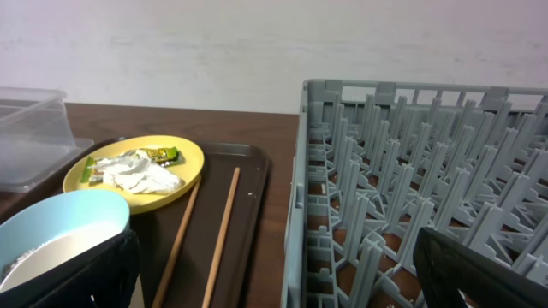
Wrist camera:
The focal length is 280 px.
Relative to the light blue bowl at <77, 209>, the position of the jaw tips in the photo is lower.
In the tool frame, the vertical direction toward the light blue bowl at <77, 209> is down.
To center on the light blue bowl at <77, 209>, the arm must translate left.
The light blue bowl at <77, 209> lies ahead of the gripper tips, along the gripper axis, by 17.5 cm.
